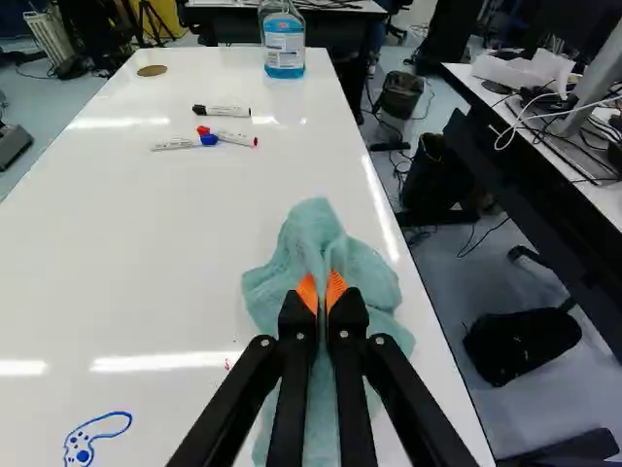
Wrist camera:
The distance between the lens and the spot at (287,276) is 207 mm.
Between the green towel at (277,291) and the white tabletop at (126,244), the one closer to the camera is the green towel.
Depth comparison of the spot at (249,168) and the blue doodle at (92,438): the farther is the spot at (249,168).
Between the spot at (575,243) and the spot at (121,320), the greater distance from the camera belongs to the spot at (575,243).
